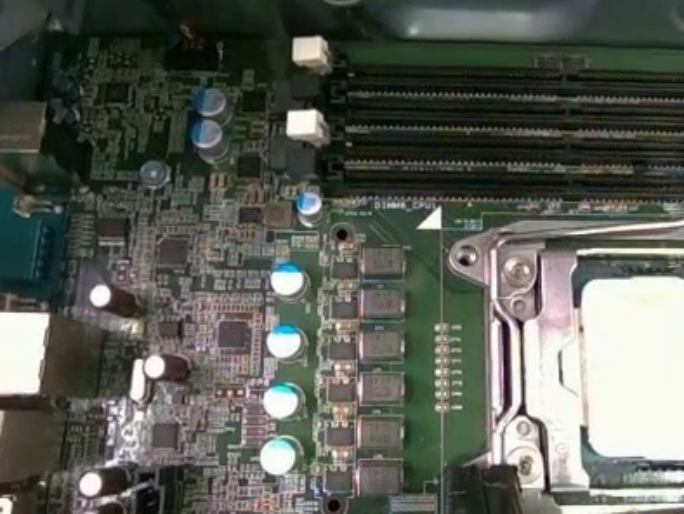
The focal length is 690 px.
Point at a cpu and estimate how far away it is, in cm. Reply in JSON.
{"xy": [667, 367], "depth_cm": 16.9}
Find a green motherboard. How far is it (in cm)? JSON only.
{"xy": [407, 377], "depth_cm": 17.3}
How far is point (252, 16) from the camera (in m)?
0.187
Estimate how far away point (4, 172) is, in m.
0.167
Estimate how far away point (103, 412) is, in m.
0.166
